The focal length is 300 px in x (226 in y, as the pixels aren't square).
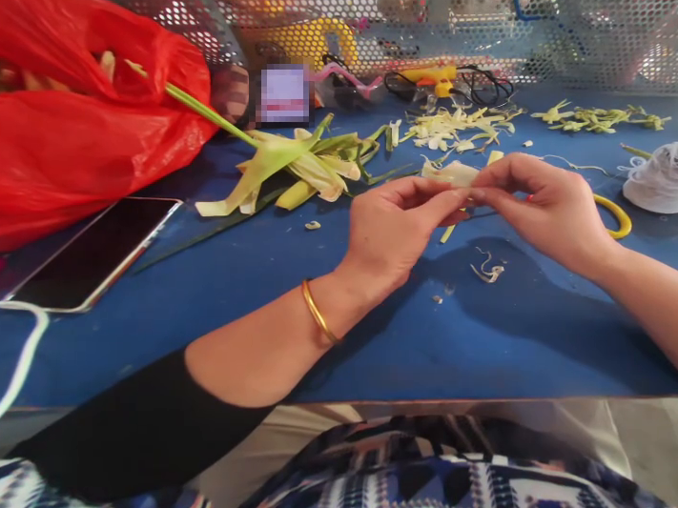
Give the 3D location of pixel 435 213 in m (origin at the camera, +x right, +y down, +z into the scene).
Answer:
(0.065, -0.036, 0.196)

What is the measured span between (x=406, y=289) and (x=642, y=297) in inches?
7.29

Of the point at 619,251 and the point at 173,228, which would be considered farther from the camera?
the point at 173,228

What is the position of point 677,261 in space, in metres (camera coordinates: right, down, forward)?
(0.333, 0.017, 0.224)

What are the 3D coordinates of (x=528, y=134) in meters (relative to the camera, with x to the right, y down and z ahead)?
(0.277, -0.237, 0.369)

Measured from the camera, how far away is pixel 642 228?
0.249m

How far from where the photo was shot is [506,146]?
366mm

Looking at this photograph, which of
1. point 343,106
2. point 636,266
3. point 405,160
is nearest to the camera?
point 636,266

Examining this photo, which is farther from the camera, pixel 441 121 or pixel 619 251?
pixel 441 121

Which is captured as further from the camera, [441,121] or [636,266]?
[441,121]

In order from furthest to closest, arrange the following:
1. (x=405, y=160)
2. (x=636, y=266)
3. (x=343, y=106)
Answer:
(x=343, y=106) > (x=405, y=160) > (x=636, y=266)

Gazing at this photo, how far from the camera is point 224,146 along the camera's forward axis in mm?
487

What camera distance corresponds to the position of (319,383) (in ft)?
0.877

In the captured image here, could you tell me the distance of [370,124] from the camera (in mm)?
463

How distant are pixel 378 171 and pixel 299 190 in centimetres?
10.5

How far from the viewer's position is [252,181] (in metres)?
0.385

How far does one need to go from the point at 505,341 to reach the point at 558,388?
5.5 cm

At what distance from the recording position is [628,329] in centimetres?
21.1

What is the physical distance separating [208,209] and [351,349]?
26.0cm

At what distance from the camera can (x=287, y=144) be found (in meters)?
0.374

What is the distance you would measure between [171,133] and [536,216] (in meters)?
0.391

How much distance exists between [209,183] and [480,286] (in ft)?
1.257

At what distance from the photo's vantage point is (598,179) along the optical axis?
292mm
